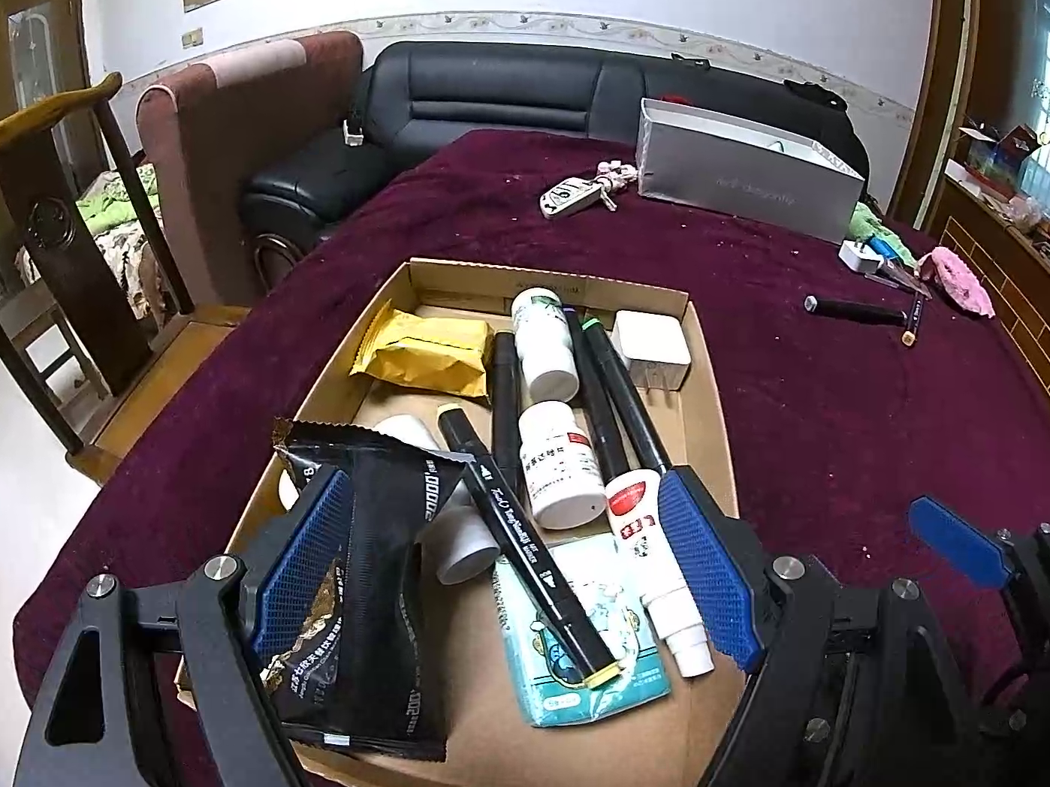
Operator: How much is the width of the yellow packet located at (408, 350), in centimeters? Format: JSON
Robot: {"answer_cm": 4.3}
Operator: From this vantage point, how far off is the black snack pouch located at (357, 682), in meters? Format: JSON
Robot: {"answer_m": 0.112}
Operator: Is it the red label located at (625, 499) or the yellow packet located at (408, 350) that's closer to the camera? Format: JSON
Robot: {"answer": "red label"}
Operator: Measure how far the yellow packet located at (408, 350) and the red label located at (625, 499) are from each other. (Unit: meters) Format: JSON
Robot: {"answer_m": 0.137}
